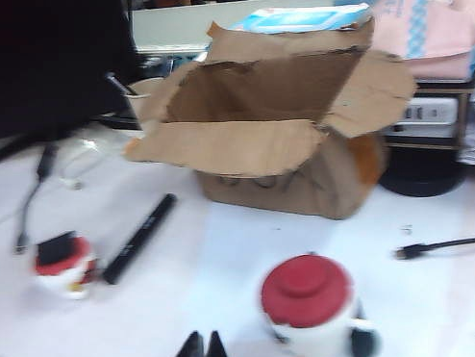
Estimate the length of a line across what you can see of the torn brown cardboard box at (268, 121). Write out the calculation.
Real span ≈ 19.8 cm
Opposite edges: (257, 207), (281, 34)
Span in pixels = √((281 − 257)² + (207 − 34)²) = 175 px
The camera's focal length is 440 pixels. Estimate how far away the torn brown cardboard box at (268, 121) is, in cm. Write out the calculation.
Distance = focal length × real span / span in pixels = 440 × 19.8 / 175 = 49.8 cm
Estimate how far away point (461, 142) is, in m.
0.459
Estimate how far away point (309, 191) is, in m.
0.456
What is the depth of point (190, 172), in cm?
60.5
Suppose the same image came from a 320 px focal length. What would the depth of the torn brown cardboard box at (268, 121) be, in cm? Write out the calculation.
Distance = focal length × real span / span in pixels = 320 × 19.8 / 175 = 36.2 cm
